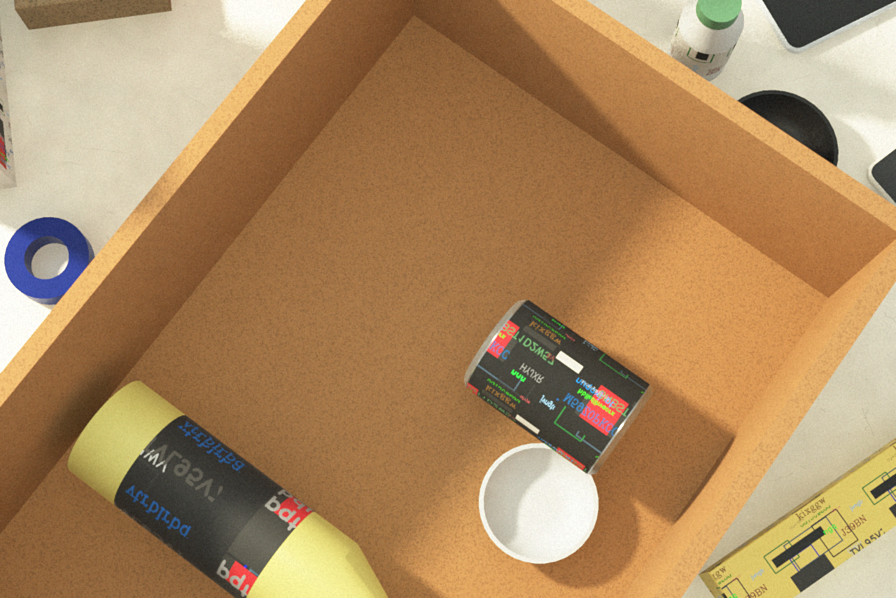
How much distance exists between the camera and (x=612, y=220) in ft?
3.41

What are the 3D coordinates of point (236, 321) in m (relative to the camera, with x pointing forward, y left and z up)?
(1.020, 0.153, -0.016)

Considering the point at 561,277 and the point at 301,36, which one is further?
the point at 561,277

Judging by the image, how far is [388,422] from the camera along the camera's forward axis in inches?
39.52

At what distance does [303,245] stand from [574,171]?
0.21 metres

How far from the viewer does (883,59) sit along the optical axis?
3.520 feet

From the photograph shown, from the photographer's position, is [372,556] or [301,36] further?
[372,556]

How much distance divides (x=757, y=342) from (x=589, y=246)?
0.14 metres

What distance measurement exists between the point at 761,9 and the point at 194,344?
49.5 cm

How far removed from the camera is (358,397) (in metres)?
1.01

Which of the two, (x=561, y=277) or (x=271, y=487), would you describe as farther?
(x=561, y=277)

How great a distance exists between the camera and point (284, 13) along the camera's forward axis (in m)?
1.08

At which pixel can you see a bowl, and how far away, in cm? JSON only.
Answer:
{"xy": [537, 504], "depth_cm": 98.7}

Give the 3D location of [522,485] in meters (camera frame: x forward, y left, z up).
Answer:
(0.990, -0.052, -0.130)

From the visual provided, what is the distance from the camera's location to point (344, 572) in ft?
2.99

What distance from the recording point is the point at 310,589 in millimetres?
902

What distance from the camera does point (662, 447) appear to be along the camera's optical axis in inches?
39.40

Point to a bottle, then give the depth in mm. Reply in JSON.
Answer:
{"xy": [707, 35], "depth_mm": 997}

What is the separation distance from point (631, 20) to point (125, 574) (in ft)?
1.81
